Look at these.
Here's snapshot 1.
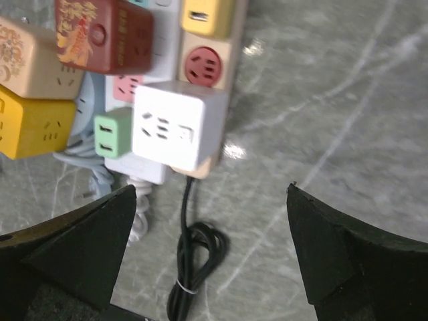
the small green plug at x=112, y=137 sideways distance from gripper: left by 0.092 m
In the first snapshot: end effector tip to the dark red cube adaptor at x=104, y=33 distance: 0.143 m
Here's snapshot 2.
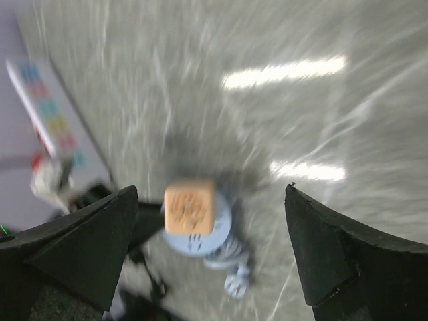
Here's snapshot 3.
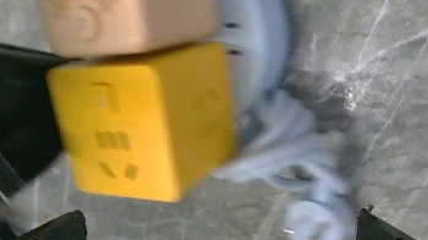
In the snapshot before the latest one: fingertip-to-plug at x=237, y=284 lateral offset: right by 0.032 m
